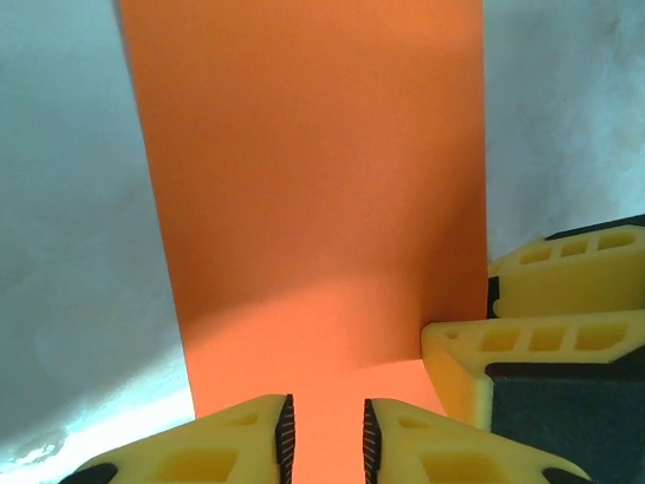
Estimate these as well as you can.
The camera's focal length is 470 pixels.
The camera depth at the pale desk seen at [51, 257] is 9.1 cm.
Along the camera's viewing axis, the sheet seen at [311, 175] is 12.1 cm out.
Relative to pixel [308, 144], pixel [405, 237] is further back by 2.2 cm.
Measured point to point, the sheet seen at [311, 175] and pixel [341, 450] are 8.4 cm apart.
The distance between the lens and pixel [318, 431] is 13.5 cm.
The distance of pixel [405, 237] from the pale desk seen at [51, 257] is about 9.3 cm.
Looking through the camera, pixel [411, 121] is about 13.5 cm away.
In the real scene, pixel [308, 144] and pixel [318, 431] are separated by 8.2 cm, point to point.
